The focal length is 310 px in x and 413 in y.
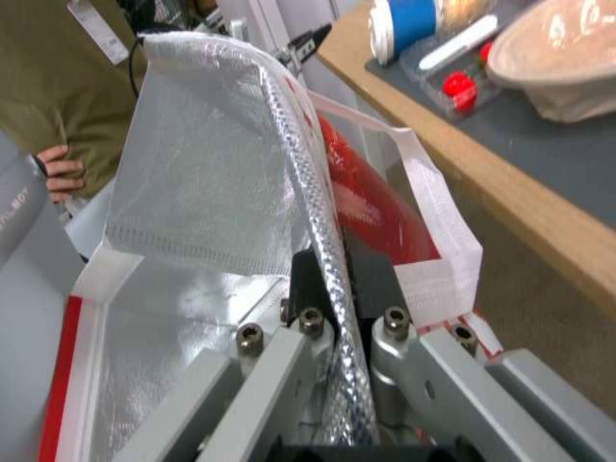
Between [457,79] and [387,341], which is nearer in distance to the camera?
[387,341]

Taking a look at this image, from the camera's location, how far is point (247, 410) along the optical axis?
0.065m

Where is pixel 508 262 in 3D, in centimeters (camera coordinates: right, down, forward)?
(67.5, 7.0, 104.2)

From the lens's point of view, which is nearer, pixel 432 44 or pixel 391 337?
pixel 391 337

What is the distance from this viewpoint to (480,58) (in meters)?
0.420

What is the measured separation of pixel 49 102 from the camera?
65.2cm

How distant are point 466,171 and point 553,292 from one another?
2.718ft

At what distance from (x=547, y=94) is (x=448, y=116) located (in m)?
0.124

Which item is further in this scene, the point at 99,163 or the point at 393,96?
the point at 99,163

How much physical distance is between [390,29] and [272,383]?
1.847ft

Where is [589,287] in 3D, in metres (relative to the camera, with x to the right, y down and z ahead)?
(0.211, 0.030, 0.231)

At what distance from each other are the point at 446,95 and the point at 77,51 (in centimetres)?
74.0

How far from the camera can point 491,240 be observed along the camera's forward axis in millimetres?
1113

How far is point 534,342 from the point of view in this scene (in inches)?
34.56

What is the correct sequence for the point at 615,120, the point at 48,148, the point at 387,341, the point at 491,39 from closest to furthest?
the point at 387,341, the point at 615,120, the point at 491,39, the point at 48,148

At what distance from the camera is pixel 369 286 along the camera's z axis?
10.9 cm

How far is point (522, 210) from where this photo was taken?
0.284 metres

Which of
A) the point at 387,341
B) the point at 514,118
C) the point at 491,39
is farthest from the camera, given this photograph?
the point at 491,39

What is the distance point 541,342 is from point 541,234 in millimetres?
793

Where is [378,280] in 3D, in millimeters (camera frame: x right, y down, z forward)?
(25, 13, 112)

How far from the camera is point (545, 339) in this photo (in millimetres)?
869

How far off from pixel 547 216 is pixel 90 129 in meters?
0.839

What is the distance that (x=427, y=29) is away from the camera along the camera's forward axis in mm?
545
